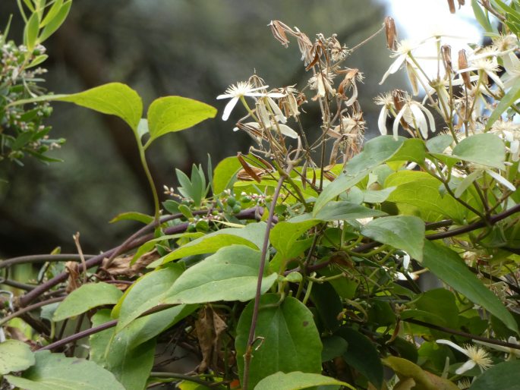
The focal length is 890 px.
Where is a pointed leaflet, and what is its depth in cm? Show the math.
Pixel: (220, 278)
Edges: (162, 300), (276, 274)
Size in the image = sqrt((276 - 162)^2 + (300 - 274)^2) = 117 px
Physical size: about 5.8 cm
Depth = focal length * physical size / size in the image = 890 * 5.8 / 117 = 44.1 cm
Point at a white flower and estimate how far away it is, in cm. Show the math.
Pixel: (243, 92)
Edges: (217, 99), (282, 93)
Size in the image = sqrt((282 - 217)^2 + (99 - 93)^2) = 65 px
Physical size: about 3.7 cm
Depth = focal length * physical size / size in the image = 890 * 3.7 / 65 = 50.7 cm
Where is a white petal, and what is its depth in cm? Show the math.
Pixel: (398, 121)
Edges: (394, 139), (404, 105)
Size in the image = sqrt((404 - 394)^2 + (139 - 105)^2) = 35 px
Physical size: about 1.9 cm
Depth = focal length * physical size / size in the image = 890 * 1.9 / 35 = 48.3 cm
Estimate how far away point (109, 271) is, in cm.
58.1
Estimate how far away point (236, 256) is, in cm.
45.6
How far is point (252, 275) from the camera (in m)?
0.451
